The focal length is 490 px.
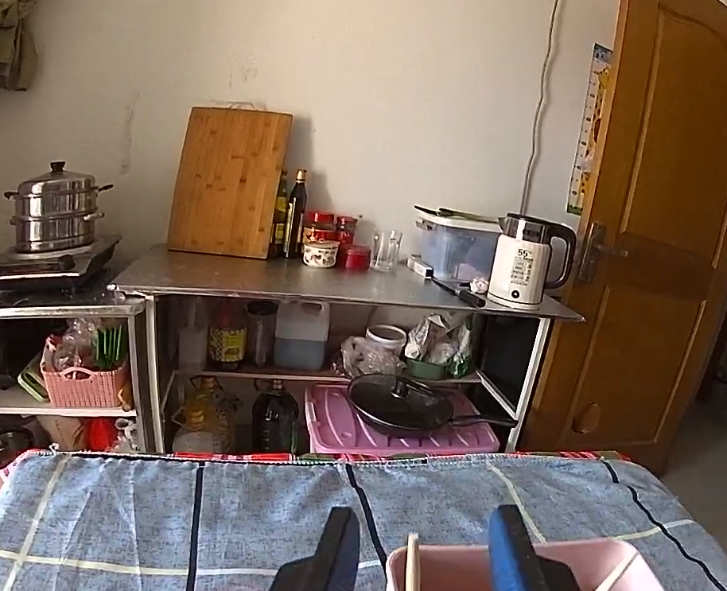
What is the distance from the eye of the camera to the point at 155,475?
1.410 ft

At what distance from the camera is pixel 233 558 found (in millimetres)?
348

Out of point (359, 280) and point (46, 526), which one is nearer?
point (46, 526)

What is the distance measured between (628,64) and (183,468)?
57.86 inches

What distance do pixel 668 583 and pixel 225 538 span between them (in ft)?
1.37

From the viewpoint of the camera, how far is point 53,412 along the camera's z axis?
100.5 centimetres

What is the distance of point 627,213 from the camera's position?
1311 millimetres

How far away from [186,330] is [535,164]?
1.25 m

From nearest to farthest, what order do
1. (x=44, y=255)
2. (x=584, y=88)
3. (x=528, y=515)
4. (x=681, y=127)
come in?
(x=528, y=515) → (x=44, y=255) → (x=681, y=127) → (x=584, y=88)

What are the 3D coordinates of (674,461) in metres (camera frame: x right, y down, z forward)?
(1.479, 0.738, 1.887)

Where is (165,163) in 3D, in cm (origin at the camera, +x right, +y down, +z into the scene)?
(-59.7, -41.8, 136.7)

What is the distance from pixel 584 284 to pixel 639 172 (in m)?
0.40

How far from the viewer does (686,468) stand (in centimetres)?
184.0

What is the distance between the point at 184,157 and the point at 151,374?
2.114ft

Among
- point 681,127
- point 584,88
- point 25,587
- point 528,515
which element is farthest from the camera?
point 584,88

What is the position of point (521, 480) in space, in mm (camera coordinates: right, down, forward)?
(175, 202, 496)

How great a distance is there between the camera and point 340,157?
4.820ft

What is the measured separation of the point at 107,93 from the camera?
126.2cm

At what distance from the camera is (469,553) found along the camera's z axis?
21.7cm

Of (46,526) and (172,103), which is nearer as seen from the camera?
(46,526)

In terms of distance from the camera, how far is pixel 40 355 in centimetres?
107.0

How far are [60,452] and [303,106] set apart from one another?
122.2 cm
